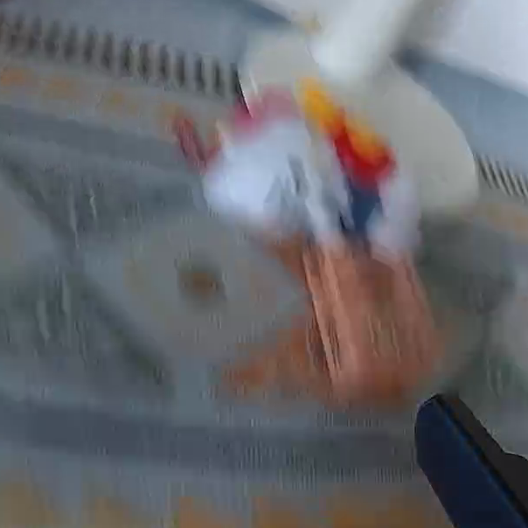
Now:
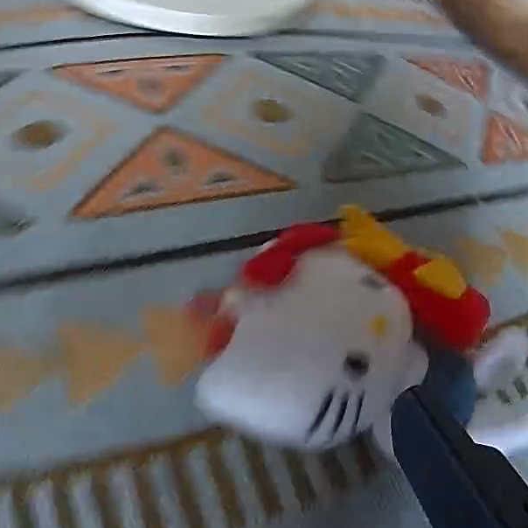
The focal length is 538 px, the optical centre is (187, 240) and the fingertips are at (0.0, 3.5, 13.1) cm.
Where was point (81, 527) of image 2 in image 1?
out of view
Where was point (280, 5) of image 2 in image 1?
[444, 201]
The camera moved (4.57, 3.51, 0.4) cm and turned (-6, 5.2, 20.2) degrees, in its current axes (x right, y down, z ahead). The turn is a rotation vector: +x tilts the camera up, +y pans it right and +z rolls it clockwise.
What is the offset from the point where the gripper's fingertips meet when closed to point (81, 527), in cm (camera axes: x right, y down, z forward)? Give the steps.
Same point in image 1: out of view, so can't triangulate
Depth ≈ 12.2 cm
Right of the camera ≈ -2.7 cm
Down from the camera ≈ 7.4 cm
Offset = (right, down, depth) − fingertips = (-2.7, 7.4, 12.2) − (0.0, 3.5, 13.1) = (-2.7, 3.9, -0.9) cm
Is that point where the fingertips would close? no
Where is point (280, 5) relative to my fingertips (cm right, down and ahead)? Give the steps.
Same point in image 1: (444, 201)
Lens distortion: too large to triangulate
Depth ≈ 26.7 cm
Right of the camera ≈ 5.0 cm
Down from the camera ≈ -12.7 cm
Offset = (right, down, depth) − fingertips = (5.0, -12.7, 26.7) − (0.0, 3.5, 13.1) = (5.0, -16.2, 13.6) cm
Is that point where the fingertips would close? no
